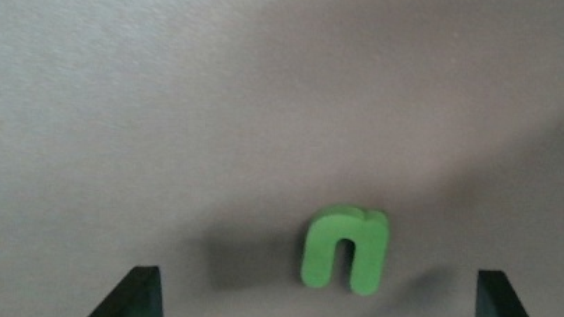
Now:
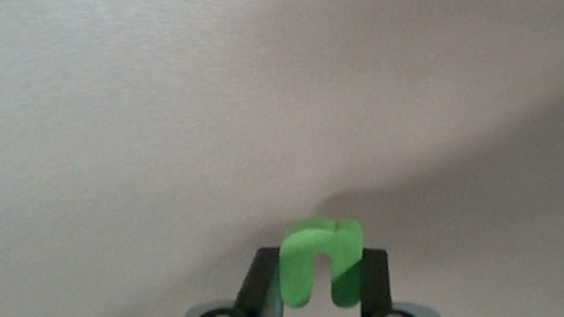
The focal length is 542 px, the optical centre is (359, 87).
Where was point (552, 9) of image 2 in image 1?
out of view
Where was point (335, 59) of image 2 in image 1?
[340, 65]
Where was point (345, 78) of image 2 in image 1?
[351, 86]
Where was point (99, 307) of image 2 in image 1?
out of view
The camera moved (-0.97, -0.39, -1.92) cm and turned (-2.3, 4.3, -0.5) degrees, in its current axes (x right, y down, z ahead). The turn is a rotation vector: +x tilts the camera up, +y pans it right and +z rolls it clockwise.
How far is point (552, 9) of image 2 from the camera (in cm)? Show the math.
Same point in image 1: out of view, so can't triangulate
Estimated depth ≈ 17.3 cm
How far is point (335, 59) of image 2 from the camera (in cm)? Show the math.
Same point in image 1: (340, 65)
Lens distortion: small
With the camera's turn undone = (340, 65) rotated by (2.3, -4.3, 0.5) degrees = (299, 43)
Shift in x = 299 − 335 = -36 px
Pixels from centre = 299 − 359 = -60 px
Depth = (focal length × move right − pixels from centre × move ahead) ÷ shift = (542 × (-0.97) − (-60) × (-1.92)) ÷ (-36) = (-525.74 − 115.2) ÷ (-36) = -640.94 ÷ (-36) = 17.8 cm
